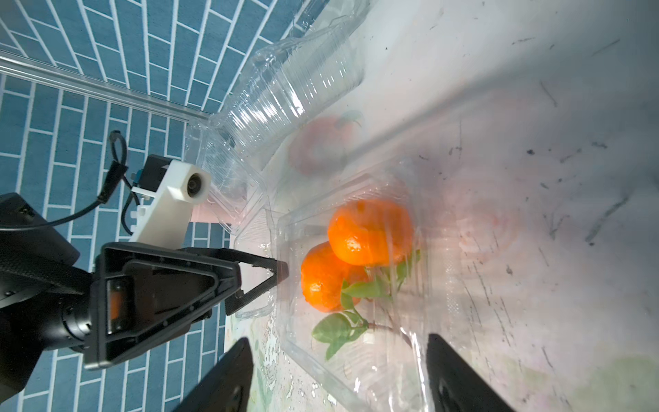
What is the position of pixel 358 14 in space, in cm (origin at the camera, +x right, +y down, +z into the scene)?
(3.1, -21.9, 27.4)

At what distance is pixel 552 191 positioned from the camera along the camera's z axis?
0.420 ft

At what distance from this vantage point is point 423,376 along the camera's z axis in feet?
0.581

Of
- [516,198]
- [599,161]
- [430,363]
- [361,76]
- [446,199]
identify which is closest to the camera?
[430,363]

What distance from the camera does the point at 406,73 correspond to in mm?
213

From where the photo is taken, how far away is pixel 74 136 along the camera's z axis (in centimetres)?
55.8

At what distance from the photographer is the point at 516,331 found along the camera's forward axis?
0.136 m

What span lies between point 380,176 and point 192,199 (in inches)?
6.68

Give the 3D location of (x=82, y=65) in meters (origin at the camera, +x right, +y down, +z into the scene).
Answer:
(-0.554, -0.307, 0.515)

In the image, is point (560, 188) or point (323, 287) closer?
point (560, 188)

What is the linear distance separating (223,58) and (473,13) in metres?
0.490

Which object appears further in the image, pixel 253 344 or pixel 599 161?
pixel 253 344

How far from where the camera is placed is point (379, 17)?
245mm

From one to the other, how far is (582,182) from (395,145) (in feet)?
0.419

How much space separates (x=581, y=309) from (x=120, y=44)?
731mm

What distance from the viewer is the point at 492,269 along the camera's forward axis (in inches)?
5.82

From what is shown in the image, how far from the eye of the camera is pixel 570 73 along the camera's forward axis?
12.6cm
